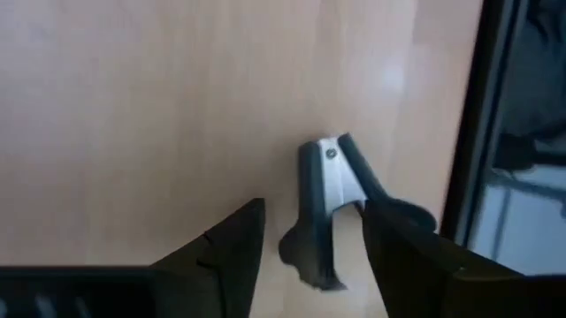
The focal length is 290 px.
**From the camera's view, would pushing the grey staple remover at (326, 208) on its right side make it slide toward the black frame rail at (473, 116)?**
no

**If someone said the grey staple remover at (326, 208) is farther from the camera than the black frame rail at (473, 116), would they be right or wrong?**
wrong

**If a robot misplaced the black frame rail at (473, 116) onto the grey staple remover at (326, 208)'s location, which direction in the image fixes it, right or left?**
right

